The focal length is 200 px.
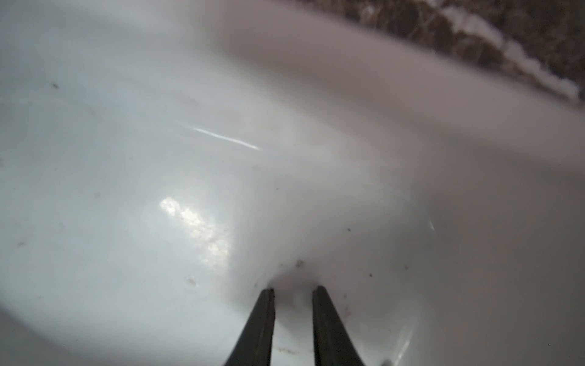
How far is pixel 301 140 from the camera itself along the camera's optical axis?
8.5 centimetres

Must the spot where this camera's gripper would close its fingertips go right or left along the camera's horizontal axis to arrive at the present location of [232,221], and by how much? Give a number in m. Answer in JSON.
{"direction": "left", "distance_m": 0.026}

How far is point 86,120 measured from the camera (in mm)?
82

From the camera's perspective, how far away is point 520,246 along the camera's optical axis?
9.5cm

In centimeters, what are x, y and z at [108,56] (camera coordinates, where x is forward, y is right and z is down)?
(7.9, -7.0, -4.5)

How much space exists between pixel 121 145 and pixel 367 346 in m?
0.140

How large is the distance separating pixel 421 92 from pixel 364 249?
0.214 ft

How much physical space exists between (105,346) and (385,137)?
0.161m

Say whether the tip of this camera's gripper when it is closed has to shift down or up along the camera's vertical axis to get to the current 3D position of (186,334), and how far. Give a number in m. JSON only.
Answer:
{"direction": "down", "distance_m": 0.018}

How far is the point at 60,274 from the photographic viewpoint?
0.094 m

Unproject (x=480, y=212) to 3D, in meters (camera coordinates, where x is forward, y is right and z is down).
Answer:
(0.092, 0.085, 0.012)

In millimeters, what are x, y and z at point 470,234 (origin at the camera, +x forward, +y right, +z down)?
(93, 82, 22)

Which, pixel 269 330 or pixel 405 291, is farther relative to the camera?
pixel 405 291

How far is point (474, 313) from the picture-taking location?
0.101 metres

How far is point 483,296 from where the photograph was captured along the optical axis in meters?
0.099

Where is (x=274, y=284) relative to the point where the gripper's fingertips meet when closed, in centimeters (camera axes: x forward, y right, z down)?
(0.0, -0.8, -0.8)

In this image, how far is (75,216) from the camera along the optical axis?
0.293 ft

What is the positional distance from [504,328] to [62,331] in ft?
0.713

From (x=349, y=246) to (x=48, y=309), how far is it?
0.144m

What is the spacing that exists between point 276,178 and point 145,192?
5.6cm

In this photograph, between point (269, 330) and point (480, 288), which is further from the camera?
point (480, 288)

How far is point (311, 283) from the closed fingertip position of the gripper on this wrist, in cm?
1.2

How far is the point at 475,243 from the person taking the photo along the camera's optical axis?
0.309ft

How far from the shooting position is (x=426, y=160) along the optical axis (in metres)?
0.088

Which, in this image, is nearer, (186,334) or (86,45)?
(86,45)
